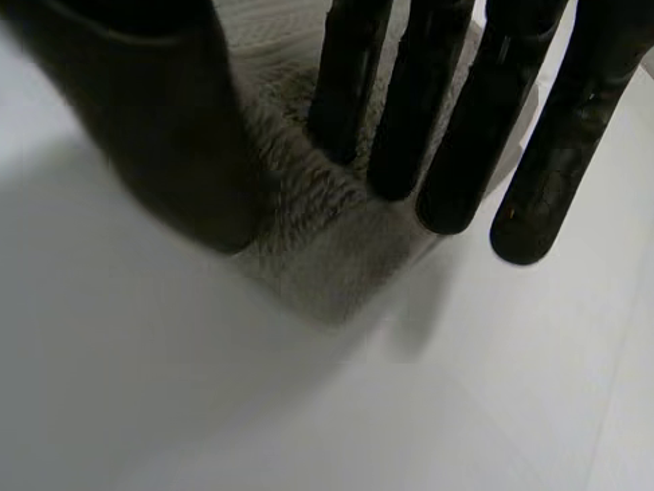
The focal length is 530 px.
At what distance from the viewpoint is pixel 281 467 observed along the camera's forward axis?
0.394ft

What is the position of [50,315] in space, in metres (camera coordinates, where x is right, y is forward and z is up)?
(-0.056, 0.110, -0.014)

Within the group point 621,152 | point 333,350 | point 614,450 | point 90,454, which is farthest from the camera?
point 621,152

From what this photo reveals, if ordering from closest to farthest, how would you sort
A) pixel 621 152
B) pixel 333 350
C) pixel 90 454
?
pixel 90 454 < pixel 333 350 < pixel 621 152

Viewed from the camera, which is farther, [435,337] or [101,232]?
[435,337]

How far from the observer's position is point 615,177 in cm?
32.4

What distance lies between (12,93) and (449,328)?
13.7cm

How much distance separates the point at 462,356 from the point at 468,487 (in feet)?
0.132

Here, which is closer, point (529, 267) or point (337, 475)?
point (337, 475)

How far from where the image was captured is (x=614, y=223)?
0.289 m

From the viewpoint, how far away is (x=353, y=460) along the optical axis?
0.429 feet

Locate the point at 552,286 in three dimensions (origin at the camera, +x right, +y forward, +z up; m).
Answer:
(0.096, 0.219, -0.017)

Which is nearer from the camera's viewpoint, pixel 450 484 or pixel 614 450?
pixel 450 484

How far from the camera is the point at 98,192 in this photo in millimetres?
128

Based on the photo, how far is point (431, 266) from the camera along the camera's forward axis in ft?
0.594

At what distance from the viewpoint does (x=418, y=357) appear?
158 mm

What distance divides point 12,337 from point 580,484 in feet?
0.571

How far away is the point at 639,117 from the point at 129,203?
1.450 ft

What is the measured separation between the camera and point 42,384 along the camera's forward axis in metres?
0.104

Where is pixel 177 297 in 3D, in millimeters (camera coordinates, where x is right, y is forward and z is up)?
(-35, 126, -12)

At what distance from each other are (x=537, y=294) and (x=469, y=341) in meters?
0.054

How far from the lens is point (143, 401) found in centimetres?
11.1

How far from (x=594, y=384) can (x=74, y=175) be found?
0.647 ft
